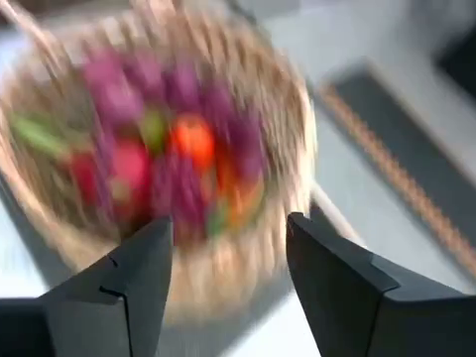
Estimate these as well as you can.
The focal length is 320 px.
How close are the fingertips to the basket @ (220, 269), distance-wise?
about 13.4 cm
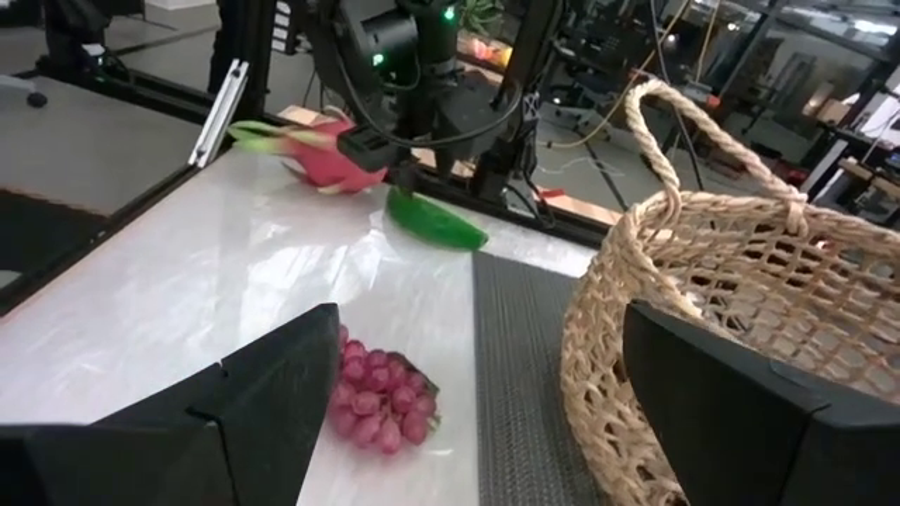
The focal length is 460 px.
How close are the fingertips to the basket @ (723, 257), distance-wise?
about 43.6 cm
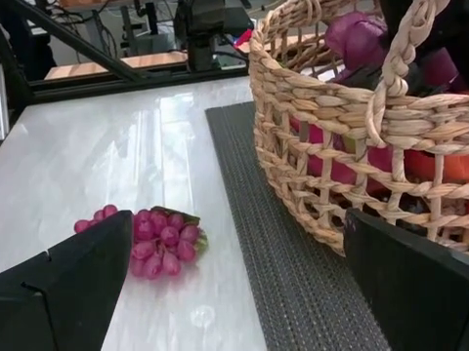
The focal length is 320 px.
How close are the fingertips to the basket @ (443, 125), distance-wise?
about 12.7 cm
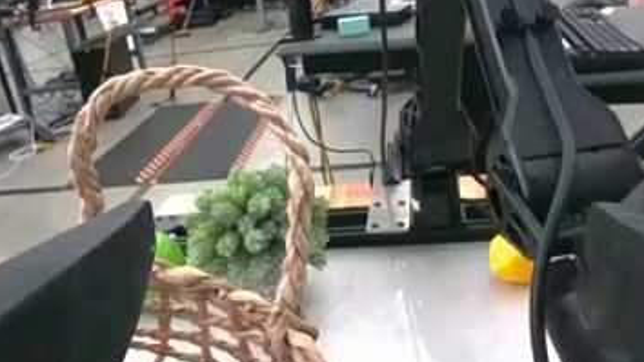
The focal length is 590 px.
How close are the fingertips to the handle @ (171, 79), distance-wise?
about 19.3 cm
